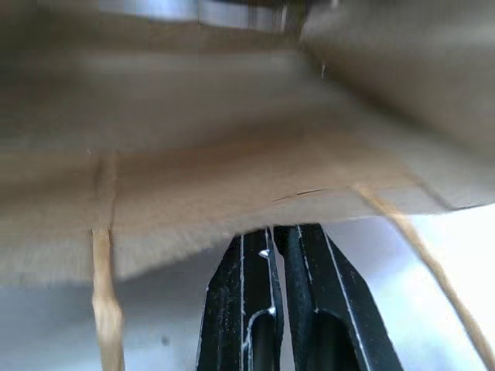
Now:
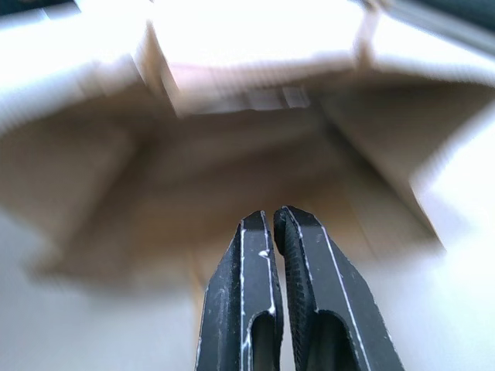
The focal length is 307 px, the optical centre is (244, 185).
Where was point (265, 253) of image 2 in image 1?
on the gripper
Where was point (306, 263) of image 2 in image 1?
on the gripper
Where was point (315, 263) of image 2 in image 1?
on the gripper
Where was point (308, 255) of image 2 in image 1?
on the gripper
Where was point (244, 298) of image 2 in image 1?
on the gripper
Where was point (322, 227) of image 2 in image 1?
on the gripper
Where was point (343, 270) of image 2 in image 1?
on the gripper
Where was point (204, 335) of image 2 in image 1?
on the gripper
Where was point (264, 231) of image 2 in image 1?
on the gripper
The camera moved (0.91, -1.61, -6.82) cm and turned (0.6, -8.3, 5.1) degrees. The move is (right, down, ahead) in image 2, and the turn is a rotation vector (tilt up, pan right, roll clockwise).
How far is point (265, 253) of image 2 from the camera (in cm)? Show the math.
Same point in image 1: it moves with the camera, so can't triangulate
Depth by eye: about 7.0 cm
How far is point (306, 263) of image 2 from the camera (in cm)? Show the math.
Same point in image 1: it moves with the camera, so can't triangulate
Depth by eye: about 6.6 cm
